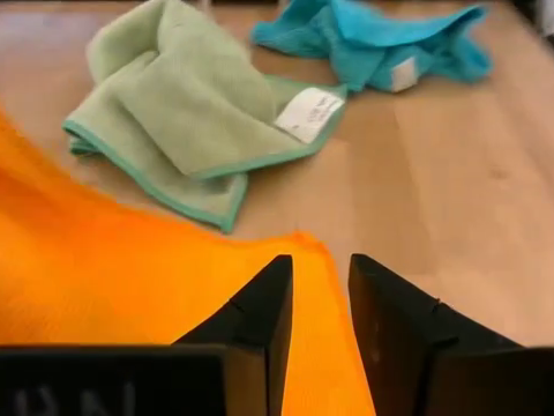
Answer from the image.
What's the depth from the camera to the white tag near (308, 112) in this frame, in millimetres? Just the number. 302
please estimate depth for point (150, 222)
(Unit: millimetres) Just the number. 239
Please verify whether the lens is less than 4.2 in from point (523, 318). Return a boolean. False
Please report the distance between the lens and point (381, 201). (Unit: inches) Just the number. 10.1
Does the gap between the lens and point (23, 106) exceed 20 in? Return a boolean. False
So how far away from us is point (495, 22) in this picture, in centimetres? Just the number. 46.0
